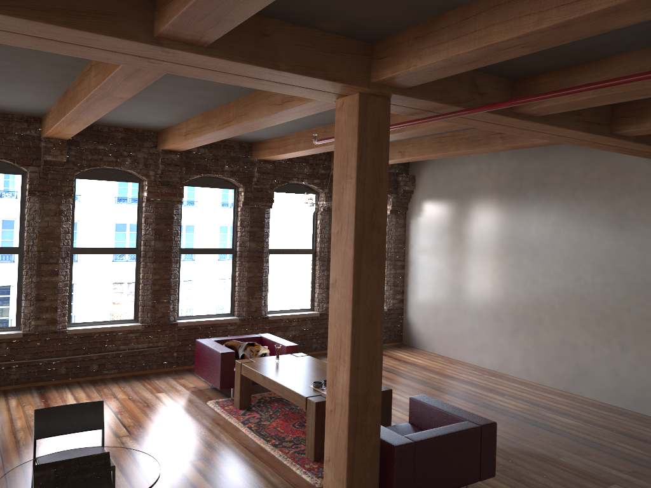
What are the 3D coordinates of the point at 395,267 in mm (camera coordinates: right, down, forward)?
(1291, 905, 10350)

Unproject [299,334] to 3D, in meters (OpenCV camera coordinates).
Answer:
(-0.43, 1.91, 9.24)

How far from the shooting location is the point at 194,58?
10.7 feet

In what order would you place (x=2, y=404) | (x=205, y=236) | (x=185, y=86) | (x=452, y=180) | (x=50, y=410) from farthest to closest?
(x=452, y=180) → (x=205, y=236) → (x=2, y=404) → (x=185, y=86) → (x=50, y=410)

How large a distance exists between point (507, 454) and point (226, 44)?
4.57 meters

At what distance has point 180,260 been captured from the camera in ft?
27.2

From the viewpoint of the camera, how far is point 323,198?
6684mm

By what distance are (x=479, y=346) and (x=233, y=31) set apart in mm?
7109

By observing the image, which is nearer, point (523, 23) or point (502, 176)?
point (523, 23)

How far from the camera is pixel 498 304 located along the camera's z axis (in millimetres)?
8636

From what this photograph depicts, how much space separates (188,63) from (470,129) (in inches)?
174

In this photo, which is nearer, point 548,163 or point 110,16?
point 110,16

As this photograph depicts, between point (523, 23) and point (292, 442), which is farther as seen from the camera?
point (292, 442)

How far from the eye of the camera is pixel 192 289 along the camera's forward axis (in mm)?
8413

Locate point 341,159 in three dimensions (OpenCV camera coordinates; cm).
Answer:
(11, -42, 408)

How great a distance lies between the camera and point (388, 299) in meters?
10.3

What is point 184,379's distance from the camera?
765 cm

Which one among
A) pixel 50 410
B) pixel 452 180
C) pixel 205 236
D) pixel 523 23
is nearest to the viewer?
pixel 523 23

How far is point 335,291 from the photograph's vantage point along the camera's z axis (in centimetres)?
408

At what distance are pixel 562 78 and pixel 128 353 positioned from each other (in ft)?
21.0

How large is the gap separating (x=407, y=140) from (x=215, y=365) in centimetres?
394

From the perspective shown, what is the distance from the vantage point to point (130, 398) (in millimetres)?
6733

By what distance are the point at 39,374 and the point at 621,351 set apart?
24.0 ft
